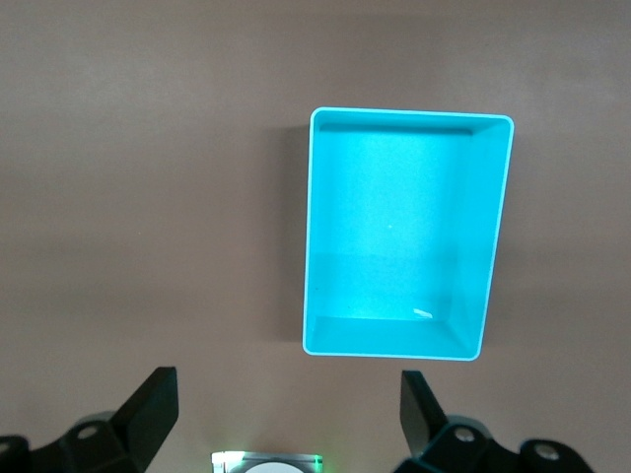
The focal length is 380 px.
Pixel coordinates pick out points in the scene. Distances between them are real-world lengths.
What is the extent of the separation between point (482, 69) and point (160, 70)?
0.461m

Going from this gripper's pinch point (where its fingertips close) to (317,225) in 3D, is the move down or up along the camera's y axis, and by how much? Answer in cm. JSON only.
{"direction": "up", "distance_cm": 8.0}

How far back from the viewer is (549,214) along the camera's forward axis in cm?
58.1

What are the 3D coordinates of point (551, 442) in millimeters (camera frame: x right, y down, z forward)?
(61, 53, 99)

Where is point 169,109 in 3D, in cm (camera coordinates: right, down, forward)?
(-21.8, -18.8, 55.5)

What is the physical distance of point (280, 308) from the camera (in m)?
0.619

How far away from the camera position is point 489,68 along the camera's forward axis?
0.539 metres

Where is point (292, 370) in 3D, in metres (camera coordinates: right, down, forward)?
(-0.043, 0.222, 0.642)

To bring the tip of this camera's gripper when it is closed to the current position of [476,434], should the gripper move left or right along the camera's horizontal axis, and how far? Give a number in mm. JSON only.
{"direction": "right", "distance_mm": 54}

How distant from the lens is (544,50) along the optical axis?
21.01 inches

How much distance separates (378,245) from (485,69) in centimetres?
29.7

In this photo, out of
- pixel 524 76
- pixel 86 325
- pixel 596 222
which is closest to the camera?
pixel 524 76

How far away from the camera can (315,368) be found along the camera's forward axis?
0.641 m

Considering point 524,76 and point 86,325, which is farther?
point 86,325

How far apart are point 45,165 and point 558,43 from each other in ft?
2.526

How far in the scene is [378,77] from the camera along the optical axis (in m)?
0.543

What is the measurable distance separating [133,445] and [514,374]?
0.672 meters

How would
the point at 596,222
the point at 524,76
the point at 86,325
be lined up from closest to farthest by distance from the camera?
the point at 524,76 → the point at 596,222 → the point at 86,325

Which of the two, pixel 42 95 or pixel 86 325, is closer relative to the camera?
pixel 42 95

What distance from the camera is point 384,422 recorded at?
661 mm

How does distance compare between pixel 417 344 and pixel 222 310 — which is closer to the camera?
pixel 417 344

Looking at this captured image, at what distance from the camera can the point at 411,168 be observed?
56.9cm

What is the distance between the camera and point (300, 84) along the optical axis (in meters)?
0.546

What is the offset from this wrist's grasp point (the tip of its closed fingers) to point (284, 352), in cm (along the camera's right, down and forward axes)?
(-4.5, 13.0, 47.1)

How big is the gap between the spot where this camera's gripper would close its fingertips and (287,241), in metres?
0.436

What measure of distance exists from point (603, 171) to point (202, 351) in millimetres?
690

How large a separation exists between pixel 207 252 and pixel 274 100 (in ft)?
0.833
